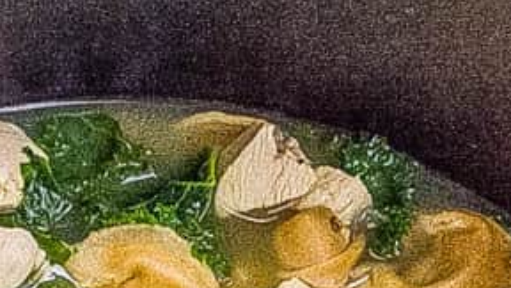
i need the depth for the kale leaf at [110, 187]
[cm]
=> 76.7 centimetres
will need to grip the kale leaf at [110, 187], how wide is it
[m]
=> 0.044 metres
